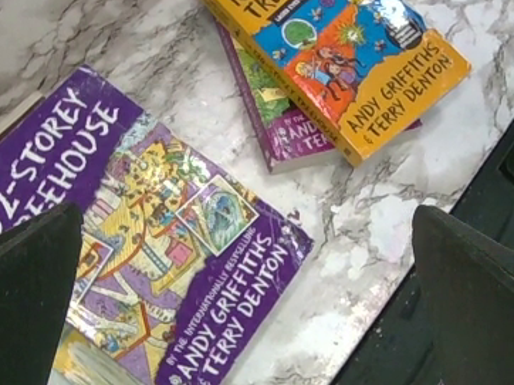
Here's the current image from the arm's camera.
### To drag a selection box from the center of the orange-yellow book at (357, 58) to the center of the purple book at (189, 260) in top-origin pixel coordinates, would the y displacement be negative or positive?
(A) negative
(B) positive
B

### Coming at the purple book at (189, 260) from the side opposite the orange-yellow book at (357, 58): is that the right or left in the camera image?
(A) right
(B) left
B

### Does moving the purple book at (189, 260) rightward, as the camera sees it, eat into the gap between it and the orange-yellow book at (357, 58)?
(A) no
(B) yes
B

